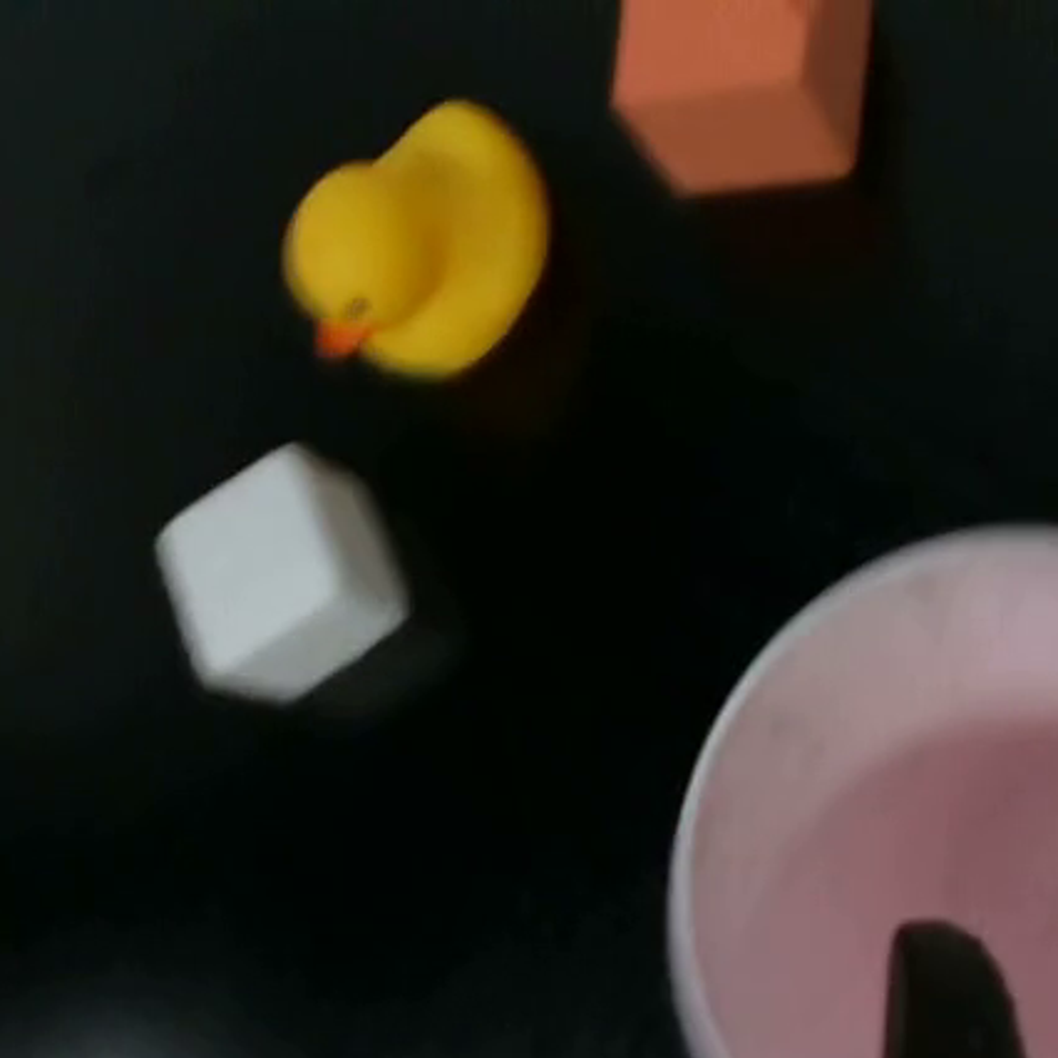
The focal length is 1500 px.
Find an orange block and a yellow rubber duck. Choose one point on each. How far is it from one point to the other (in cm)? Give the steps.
Orange block: pixel (741, 93), depth ~ 31.6 cm
Yellow rubber duck: pixel (415, 247), depth ~ 33.2 cm
Gap across the image ~ 7.6 cm
Depth gap = 33.2 - 31.6 = 1.6 cm
Distance = sqrt(gap across the image**2 + depth gap**2) = sqrt(7.6**2 + 1.6**2) = 7.8 cm
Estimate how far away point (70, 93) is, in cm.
42.9
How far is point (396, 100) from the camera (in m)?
0.384
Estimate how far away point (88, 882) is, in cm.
34.8
